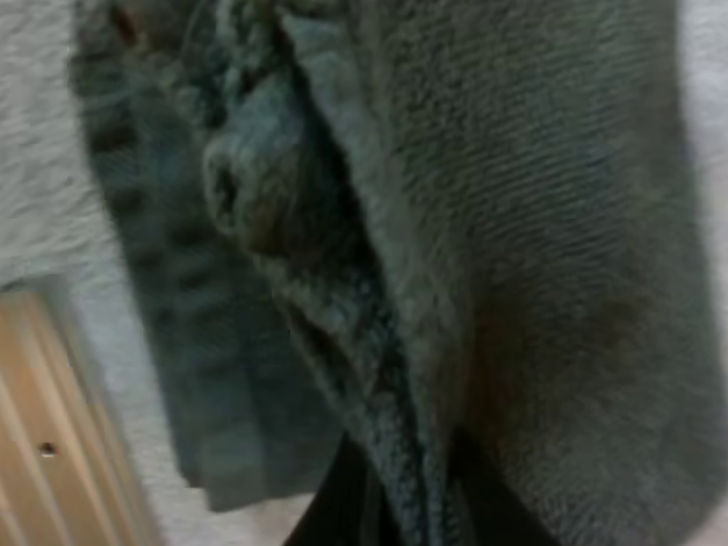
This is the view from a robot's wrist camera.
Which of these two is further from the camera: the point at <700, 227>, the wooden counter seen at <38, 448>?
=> The wooden counter seen at <38, 448> lies farther out.
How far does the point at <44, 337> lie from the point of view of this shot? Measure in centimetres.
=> I'd estimate 26.2 cm.
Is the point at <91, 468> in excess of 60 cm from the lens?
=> no
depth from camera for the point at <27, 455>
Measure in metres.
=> Depth: 0.273 m.
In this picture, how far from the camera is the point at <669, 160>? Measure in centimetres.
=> The depth is 15.2 cm.
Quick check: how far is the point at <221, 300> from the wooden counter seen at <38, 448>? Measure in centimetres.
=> Somewhere around 16.4 cm.
